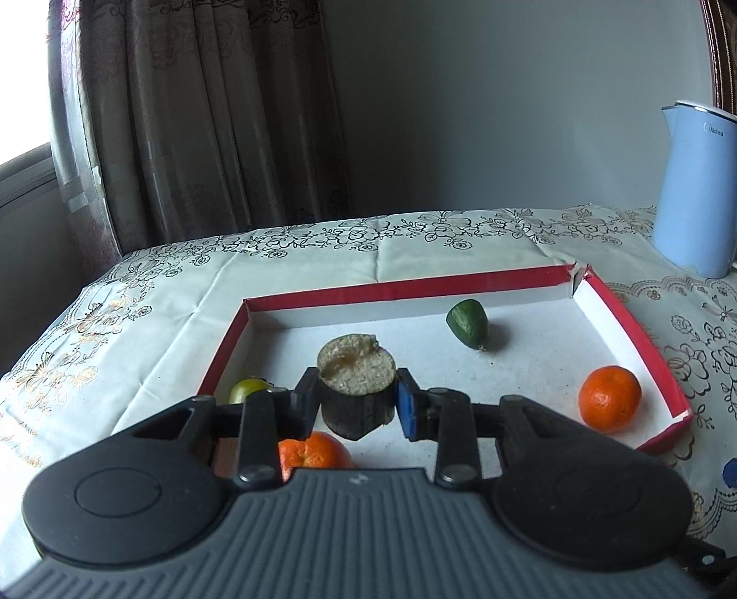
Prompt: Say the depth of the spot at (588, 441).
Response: 61 millimetres

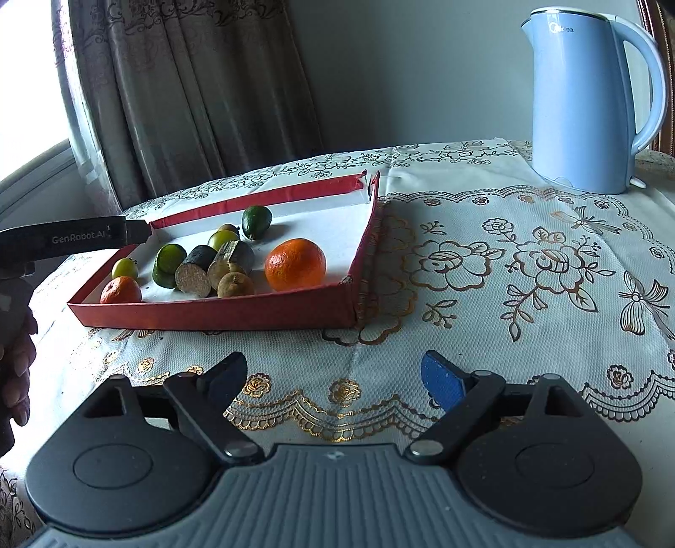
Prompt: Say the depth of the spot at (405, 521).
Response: 38 millimetres

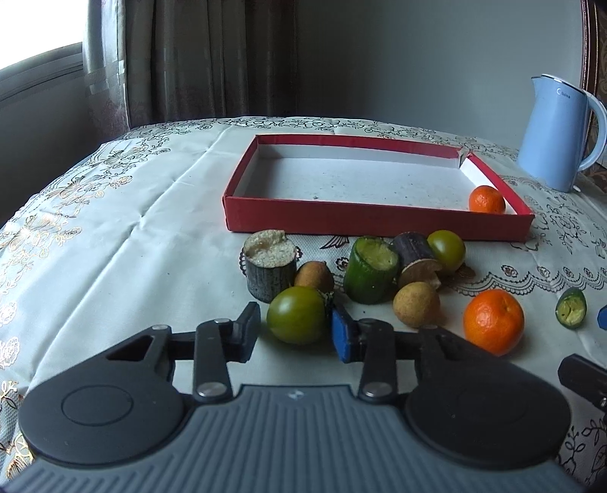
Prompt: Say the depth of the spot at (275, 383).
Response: 134 millimetres

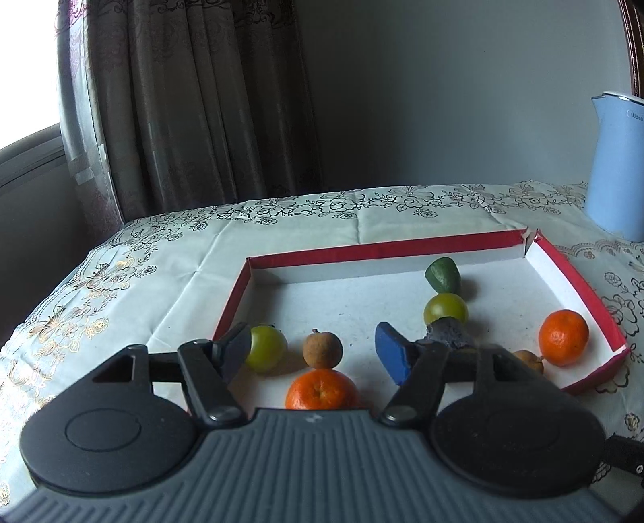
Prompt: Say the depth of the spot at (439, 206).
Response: 431 millimetres

